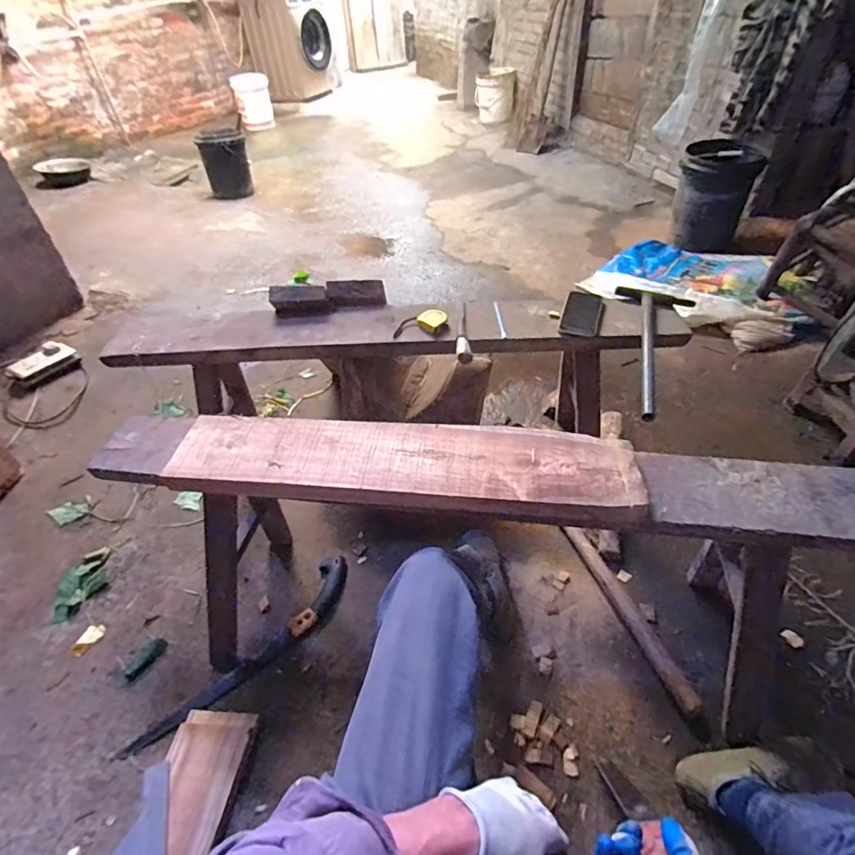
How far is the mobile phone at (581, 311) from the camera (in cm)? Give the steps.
Opposite edges: (587, 292), (577, 337)
Physical size across the view: about 9.7 cm
Size in pixels = sqrt((587 - 577)^2 + (337 - 292)^2) = 46 px
Focal length: about 490 px
Depth = focal length * physical size / size in pixels = 490 * 9.7 / 46 = 103.3 cm
